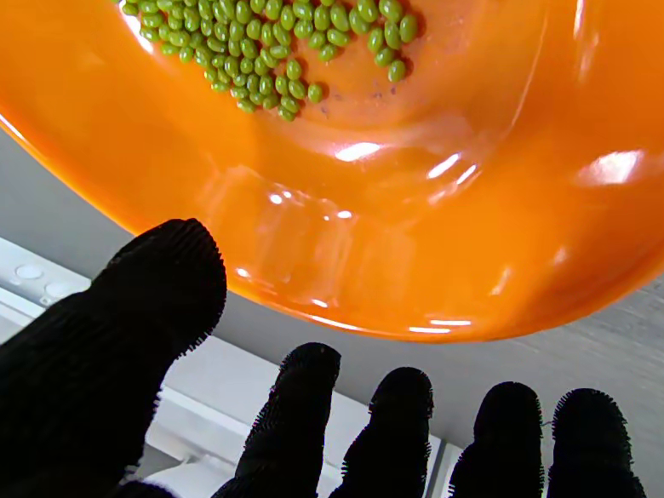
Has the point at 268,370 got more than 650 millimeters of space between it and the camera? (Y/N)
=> N
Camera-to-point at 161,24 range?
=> It's about 143 millimeters away.
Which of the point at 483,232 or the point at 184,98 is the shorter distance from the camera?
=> Should be the point at 483,232.
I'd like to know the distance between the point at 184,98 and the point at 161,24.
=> The distance is about 23 millimeters.
